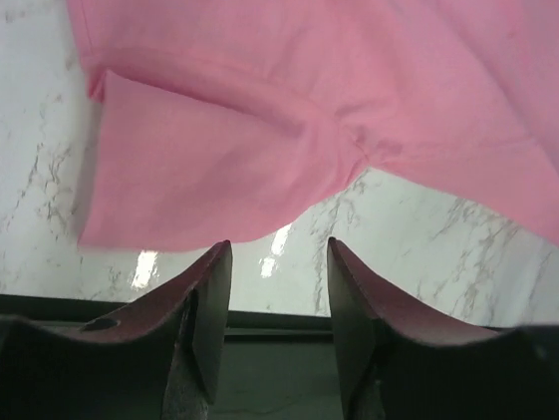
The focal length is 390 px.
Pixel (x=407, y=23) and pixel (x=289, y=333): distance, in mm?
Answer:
I'd say 280 millimeters.
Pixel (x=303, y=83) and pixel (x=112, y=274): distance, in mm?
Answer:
I'd say 185 millimeters.
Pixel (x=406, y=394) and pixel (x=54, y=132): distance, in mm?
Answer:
I'd say 221 millimeters.
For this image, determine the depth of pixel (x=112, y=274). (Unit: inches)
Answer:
Its depth is about 10.2 inches.
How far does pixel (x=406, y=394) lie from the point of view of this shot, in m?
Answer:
Pixel (x=406, y=394) sits about 0.061 meters away.
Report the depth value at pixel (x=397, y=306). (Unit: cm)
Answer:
It's about 8.4 centimeters away.
